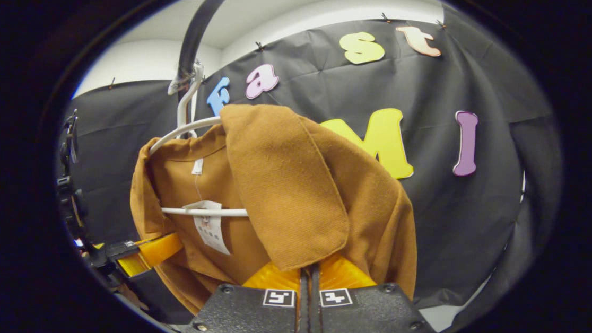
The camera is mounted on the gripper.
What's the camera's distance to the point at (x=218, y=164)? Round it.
15 cm.
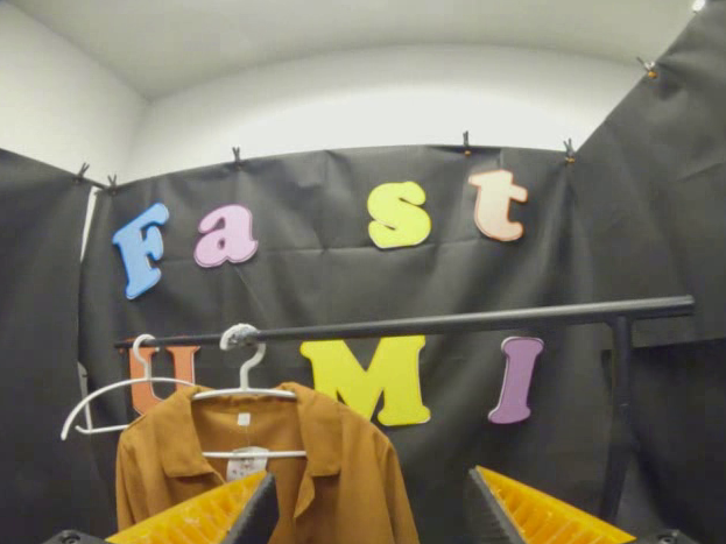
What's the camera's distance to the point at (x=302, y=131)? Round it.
186 cm.
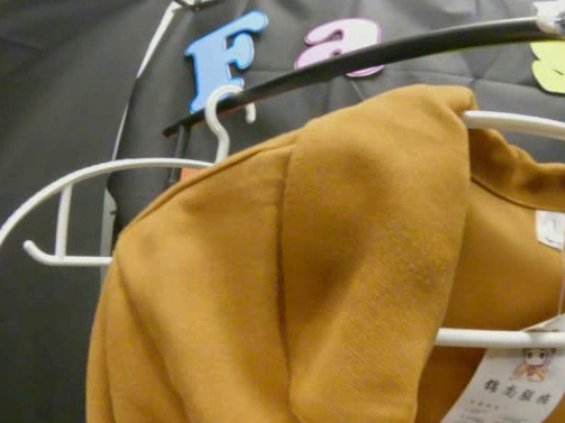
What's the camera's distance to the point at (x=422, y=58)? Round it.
70 cm.
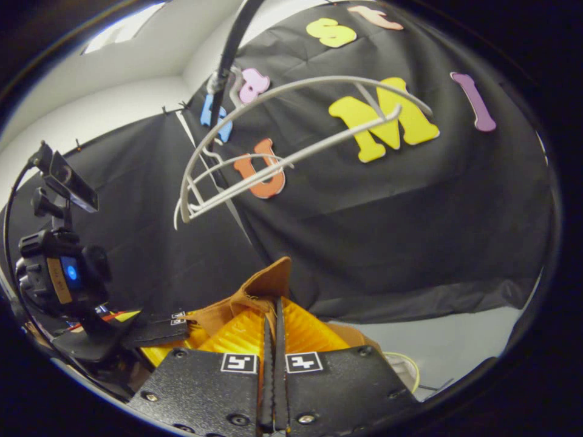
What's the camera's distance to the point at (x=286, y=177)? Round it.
89 cm.
